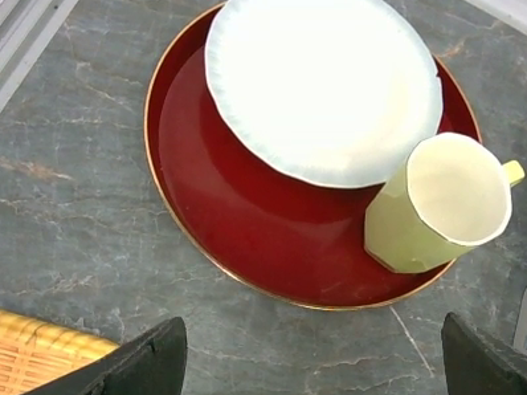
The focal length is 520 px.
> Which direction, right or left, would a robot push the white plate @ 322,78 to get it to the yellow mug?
Right
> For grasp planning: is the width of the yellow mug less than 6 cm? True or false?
False
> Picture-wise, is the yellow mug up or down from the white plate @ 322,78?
Down
